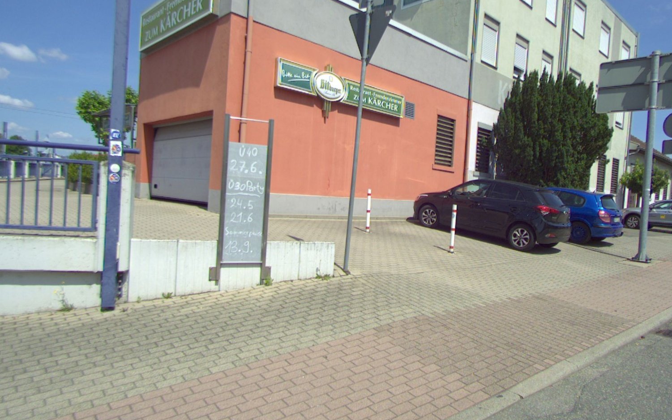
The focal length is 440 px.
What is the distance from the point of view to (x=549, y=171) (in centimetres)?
1467

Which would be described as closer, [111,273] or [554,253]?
[111,273]

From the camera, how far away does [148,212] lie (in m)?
9.29

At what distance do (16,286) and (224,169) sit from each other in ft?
8.01

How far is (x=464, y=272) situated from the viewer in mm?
7140

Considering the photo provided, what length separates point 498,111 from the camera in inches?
637

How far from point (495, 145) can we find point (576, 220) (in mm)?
4254

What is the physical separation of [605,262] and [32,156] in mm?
10236

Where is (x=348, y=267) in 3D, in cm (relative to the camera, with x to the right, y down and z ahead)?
(19, 77, 630)

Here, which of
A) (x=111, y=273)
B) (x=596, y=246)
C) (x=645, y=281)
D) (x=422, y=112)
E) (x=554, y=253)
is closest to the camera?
(x=111, y=273)

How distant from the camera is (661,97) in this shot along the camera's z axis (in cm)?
1016

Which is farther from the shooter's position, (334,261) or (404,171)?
(404,171)

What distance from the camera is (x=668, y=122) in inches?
397

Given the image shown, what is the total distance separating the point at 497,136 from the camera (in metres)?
16.2

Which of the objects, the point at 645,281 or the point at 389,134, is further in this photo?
the point at 389,134

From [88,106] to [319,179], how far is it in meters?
19.8

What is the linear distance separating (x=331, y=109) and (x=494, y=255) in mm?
5061

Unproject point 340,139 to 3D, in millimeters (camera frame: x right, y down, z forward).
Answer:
(113, -1711, 11199)

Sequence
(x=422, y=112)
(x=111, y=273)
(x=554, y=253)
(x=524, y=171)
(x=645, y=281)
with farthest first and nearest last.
(x=524, y=171) > (x=422, y=112) > (x=554, y=253) > (x=645, y=281) > (x=111, y=273)

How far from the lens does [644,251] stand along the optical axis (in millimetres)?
10148

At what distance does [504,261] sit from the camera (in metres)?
8.36

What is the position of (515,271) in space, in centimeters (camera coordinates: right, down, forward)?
(313, 103, 763)

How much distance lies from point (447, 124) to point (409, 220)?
151 inches
